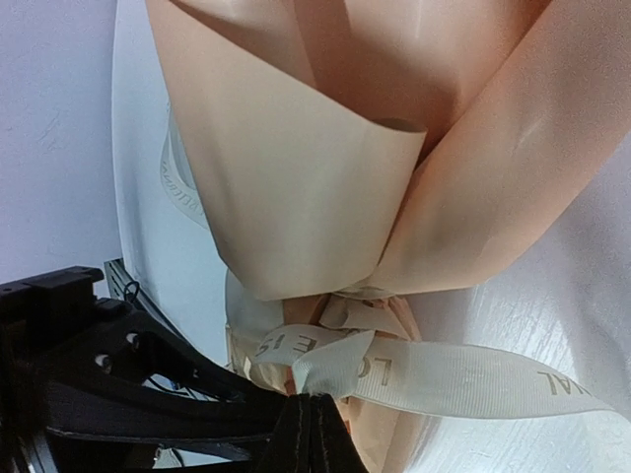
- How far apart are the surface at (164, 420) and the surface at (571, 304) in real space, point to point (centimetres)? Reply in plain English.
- Around 14.6 cm.
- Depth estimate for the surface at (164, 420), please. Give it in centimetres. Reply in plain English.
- It's 8.1 cm away.
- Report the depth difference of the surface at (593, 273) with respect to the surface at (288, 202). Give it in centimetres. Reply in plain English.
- Roughly 2.2 cm farther from the camera.
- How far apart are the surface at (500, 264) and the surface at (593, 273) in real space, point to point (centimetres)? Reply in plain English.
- I get 5.7 cm.
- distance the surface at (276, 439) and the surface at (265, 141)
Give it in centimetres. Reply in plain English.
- roughly 6.3 cm
